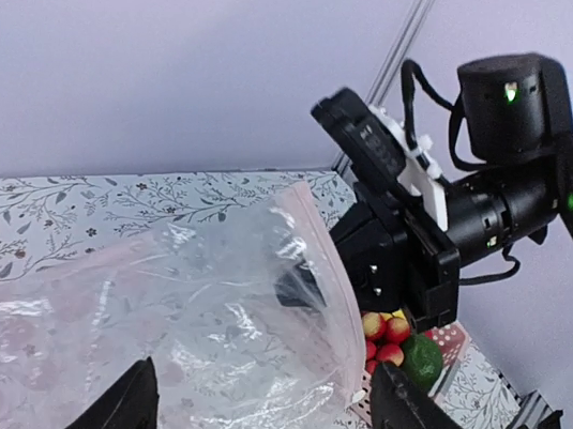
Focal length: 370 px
[request] Let me know whether the surface at 542,262 is farther from the camera than 34 inches.
A: Yes B: No
[reply] B
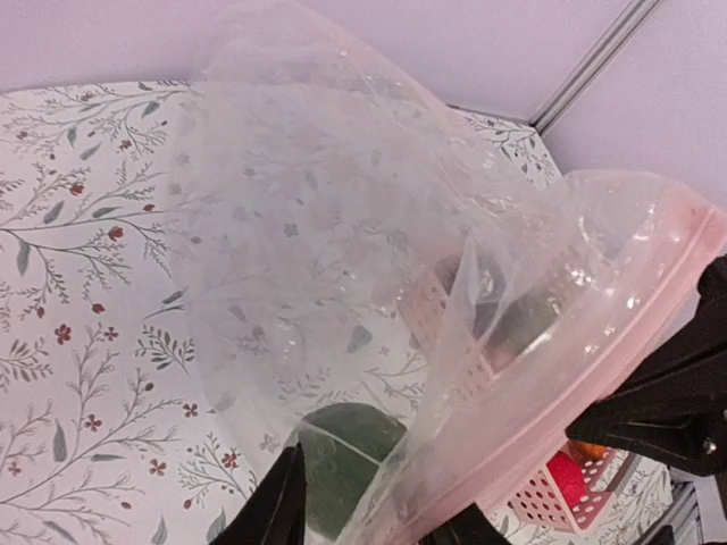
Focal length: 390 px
[request] Let me know whether the surface at 76,499 is farther from the camera than 20 inches.
A: No B: Yes
[reply] A
